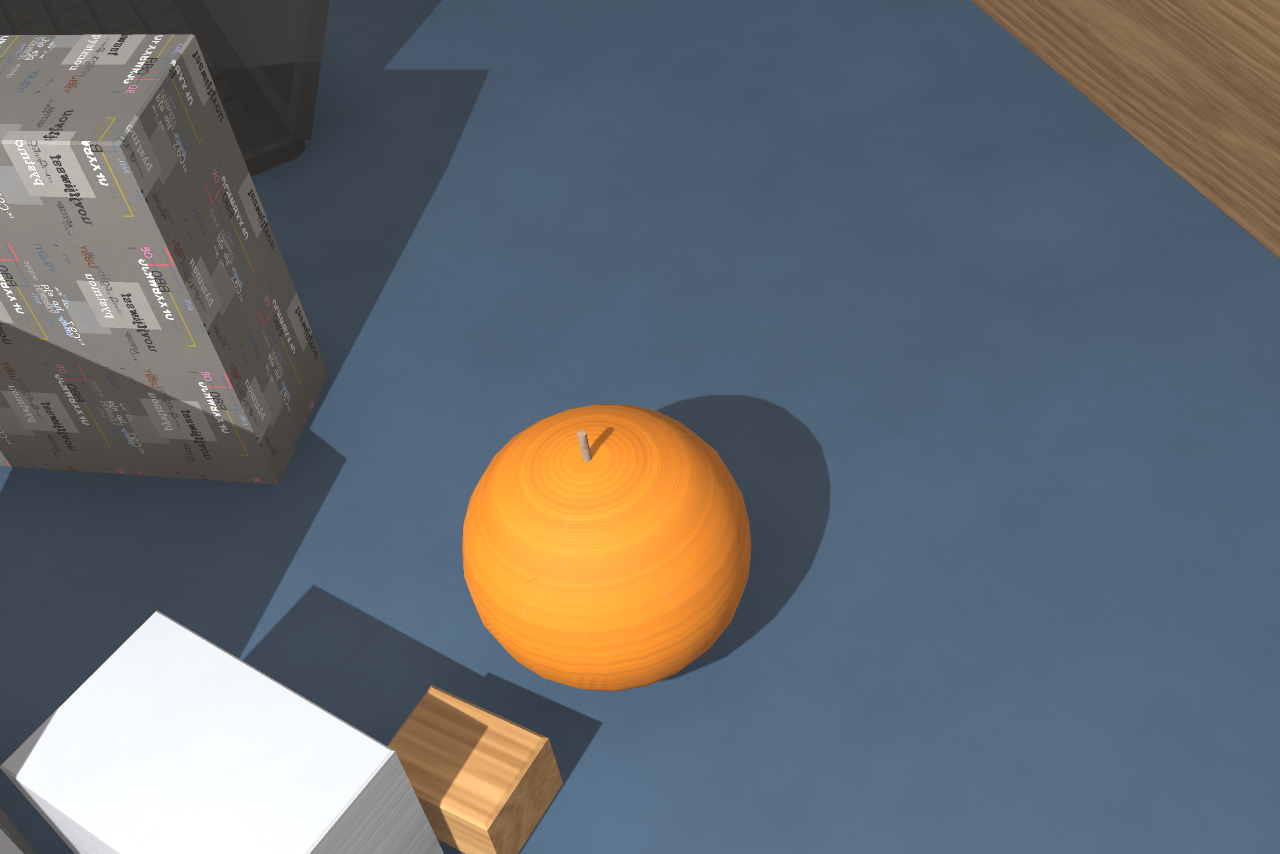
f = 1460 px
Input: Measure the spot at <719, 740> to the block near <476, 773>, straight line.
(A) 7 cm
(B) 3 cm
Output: (A)
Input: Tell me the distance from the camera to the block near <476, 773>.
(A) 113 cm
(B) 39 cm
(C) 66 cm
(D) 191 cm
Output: (B)
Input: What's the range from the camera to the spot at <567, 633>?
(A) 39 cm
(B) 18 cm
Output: (A)
